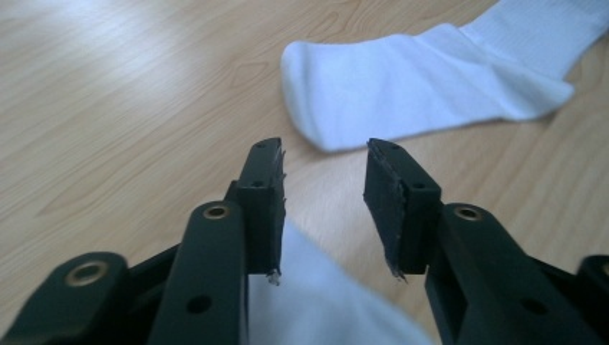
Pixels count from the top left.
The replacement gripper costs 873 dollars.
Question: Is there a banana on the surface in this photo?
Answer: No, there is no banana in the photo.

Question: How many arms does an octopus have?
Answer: An octopus has eight arms.

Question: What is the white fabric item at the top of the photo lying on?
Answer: A light wood-grain surface

Question: Which is the closer of the two, the spot at pixel x=470, y=187 or the spot @ x=322, y=302?
Answer: the spot @ x=322, y=302

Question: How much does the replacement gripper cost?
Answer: The replacement gripper costs 873 dollars.

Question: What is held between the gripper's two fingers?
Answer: Nothing; the fingers are open

